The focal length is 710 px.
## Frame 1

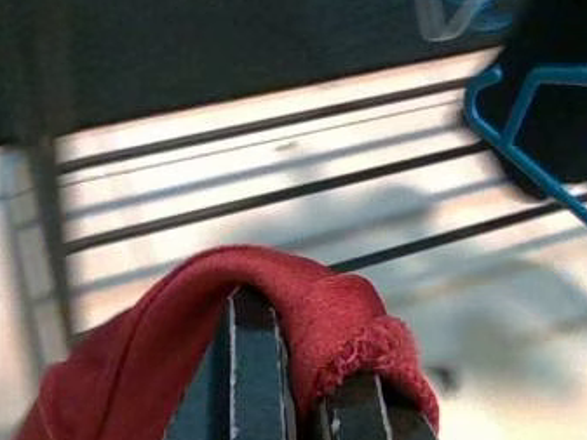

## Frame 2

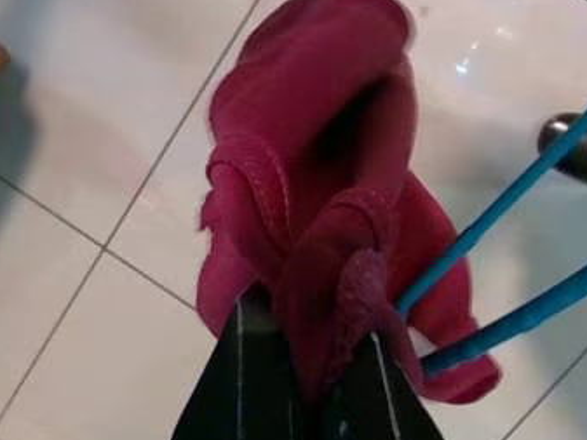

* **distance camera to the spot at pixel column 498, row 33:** 0.812m
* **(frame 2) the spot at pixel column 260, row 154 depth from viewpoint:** 0.102m
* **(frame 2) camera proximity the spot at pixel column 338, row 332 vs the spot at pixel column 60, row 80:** the spot at pixel column 338, row 332
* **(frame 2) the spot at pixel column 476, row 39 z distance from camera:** 0.817m
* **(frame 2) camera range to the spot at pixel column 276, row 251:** 0.097m
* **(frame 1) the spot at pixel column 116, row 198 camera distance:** 0.982m
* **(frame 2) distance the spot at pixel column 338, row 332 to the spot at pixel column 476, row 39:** 0.794m
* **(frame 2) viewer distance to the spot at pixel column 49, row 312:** 0.971m
